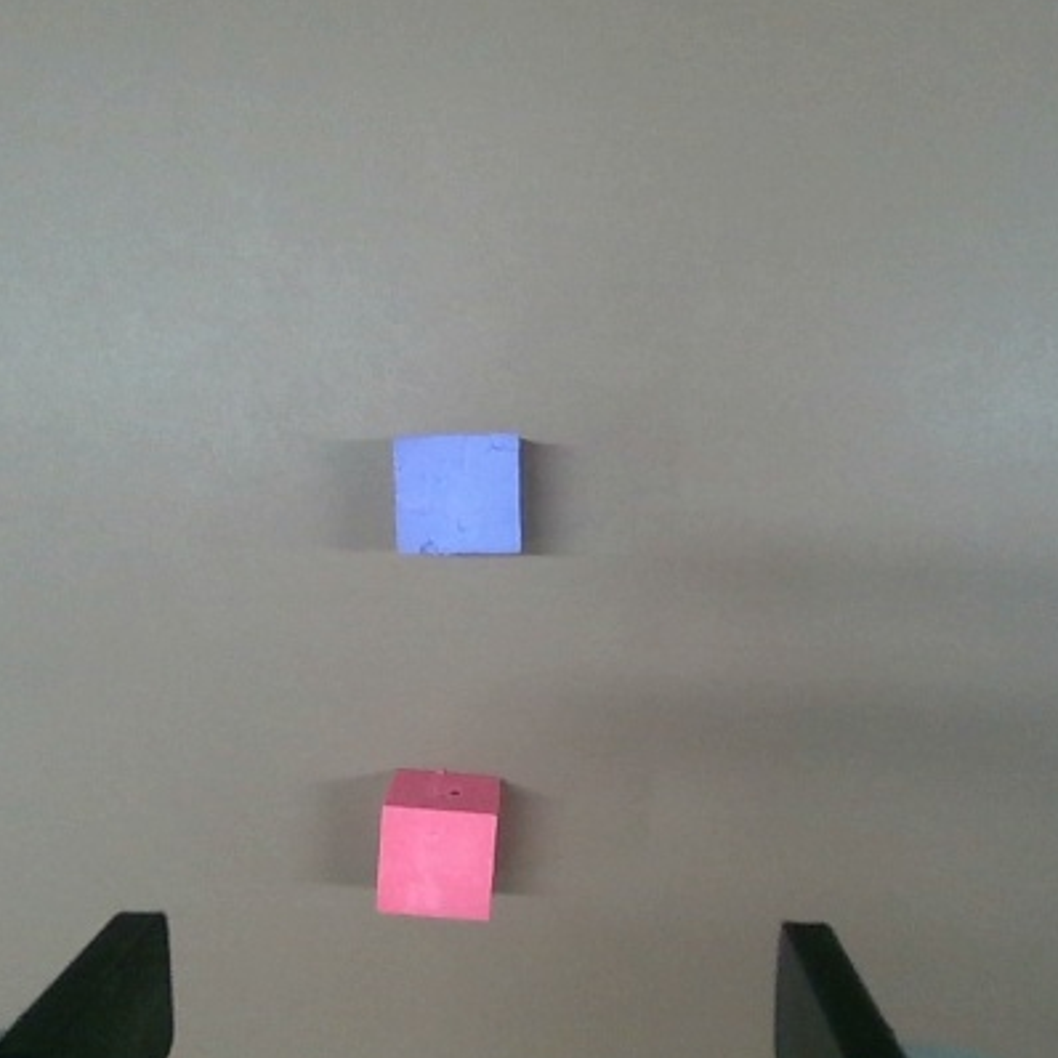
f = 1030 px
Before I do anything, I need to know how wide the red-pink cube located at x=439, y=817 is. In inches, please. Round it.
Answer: 2
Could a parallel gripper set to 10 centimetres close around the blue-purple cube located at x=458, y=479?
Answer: Yes.
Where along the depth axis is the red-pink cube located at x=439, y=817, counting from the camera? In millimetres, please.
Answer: 534
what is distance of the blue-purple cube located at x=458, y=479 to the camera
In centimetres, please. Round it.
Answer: 51
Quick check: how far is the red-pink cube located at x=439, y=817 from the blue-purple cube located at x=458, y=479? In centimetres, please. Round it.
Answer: 17
